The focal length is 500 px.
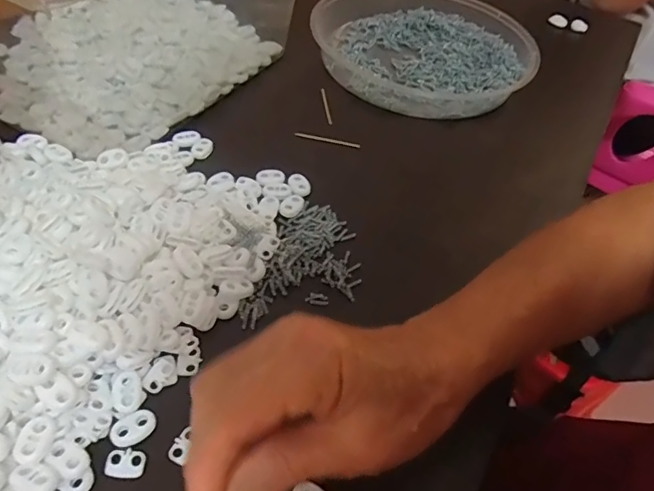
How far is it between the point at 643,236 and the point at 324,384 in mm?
204

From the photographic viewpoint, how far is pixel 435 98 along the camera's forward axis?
0.486 metres

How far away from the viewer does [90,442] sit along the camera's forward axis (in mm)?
250

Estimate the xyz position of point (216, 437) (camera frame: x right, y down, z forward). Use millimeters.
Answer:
(-40, 69, 180)

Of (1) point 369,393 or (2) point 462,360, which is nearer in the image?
(1) point 369,393

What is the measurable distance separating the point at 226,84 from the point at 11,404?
0.326 m

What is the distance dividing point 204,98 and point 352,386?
343mm

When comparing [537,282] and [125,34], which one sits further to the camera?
[125,34]

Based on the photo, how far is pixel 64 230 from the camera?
0.973 ft

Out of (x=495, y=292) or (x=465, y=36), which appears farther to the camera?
(x=465, y=36)

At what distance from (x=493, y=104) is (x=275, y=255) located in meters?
0.282

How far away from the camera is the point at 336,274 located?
1.108 ft

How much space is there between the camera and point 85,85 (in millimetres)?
456

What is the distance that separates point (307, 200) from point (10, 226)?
195mm

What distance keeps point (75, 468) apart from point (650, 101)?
3.023ft

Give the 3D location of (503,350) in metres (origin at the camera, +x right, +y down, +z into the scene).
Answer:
(0.079, 0.047, 0.223)

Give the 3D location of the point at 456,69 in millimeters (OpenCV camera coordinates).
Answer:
(136, -184, 518)

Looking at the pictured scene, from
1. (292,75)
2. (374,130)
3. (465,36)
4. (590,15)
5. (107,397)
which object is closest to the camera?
(107,397)

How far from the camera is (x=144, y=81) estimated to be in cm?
45.1

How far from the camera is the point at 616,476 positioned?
0.252 m

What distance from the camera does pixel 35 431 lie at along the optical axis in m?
0.237

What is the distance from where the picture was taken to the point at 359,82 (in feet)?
1.624

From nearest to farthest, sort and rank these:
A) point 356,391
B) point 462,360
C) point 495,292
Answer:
1. point 356,391
2. point 462,360
3. point 495,292
